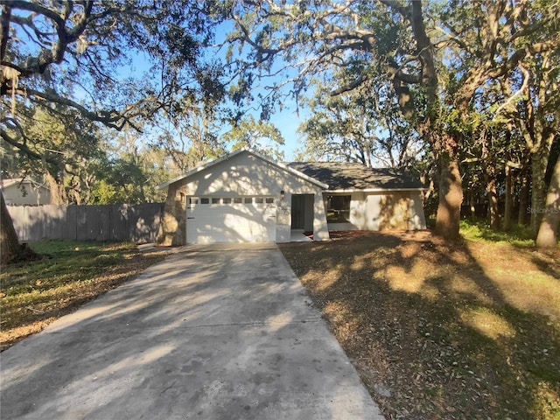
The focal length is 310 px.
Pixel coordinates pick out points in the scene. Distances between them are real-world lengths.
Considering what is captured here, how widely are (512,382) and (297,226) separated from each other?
13.8 m

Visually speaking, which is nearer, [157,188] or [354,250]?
[354,250]

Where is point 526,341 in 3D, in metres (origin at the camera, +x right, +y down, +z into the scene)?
(3.09, 1.65, 3.93)

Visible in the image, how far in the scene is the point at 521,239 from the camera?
11133 millimetres

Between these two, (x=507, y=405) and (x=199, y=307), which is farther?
(x=199, y=307)

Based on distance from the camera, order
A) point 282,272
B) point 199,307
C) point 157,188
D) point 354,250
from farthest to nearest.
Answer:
point 157,188
point 354,250
point 282,272
point 199,307

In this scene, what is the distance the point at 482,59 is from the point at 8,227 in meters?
13.7

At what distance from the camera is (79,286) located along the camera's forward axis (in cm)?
671

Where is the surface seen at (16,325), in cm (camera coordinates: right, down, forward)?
(-396, 174, 471)

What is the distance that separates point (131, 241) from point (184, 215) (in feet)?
11.4

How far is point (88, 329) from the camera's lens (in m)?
4.56

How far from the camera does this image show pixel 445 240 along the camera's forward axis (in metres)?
9.71

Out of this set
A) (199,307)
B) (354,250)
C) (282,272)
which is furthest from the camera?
(354,250)

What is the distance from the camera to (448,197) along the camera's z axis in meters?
9.77

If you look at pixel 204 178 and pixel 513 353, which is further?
pixel 204 178

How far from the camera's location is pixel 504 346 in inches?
150

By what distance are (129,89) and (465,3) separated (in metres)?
10.1

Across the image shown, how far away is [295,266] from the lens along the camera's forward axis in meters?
8.50

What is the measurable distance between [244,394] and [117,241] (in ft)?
43.7

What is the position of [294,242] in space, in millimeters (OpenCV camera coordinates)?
(591, 1343, 12836)

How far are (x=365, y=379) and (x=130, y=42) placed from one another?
9.66 meters

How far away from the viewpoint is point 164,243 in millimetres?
12688

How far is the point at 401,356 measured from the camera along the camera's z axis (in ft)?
12.1
